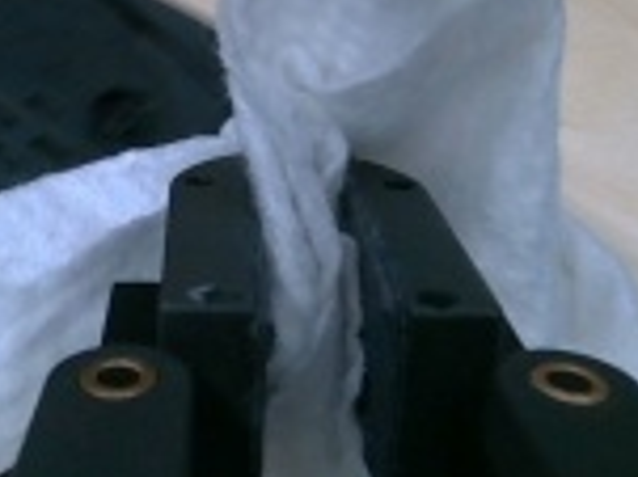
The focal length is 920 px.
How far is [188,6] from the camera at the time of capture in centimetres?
17.5

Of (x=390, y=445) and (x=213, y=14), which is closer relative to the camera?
(x=390, y=445)

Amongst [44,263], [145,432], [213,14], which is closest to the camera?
[145,432]

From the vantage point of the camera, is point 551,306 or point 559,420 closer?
point 559,420

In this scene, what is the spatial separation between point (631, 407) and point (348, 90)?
1.85 inches

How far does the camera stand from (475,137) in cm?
11.0

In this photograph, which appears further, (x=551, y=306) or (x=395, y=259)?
(x=551, y=306)

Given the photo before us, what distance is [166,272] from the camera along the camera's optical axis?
7.6cm

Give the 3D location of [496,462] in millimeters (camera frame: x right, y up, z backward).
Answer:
(12, -15, -68)

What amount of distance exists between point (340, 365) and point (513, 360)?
0.072 ft

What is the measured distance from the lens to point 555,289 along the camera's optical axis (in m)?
0.11

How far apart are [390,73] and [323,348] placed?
0.103 ft

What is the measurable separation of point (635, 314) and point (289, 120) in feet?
0.18

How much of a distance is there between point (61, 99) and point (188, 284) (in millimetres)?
49

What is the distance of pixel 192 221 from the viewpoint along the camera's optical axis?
0.280ft

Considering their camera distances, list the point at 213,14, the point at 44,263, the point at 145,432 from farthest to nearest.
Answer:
the point at 213,14, the point at 44,263, the point at 145,432

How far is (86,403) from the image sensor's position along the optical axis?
0.06 meters

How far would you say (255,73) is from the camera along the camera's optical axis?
0.10 m

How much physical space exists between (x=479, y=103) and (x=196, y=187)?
0.04 meters

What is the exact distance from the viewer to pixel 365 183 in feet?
0.31

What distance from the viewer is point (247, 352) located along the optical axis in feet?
0.24

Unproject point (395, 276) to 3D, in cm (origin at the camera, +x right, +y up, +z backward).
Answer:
(0.6, -0.3, -7.8)

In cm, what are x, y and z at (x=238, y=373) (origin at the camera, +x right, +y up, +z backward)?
(-0.6, -1.0, -7.3)
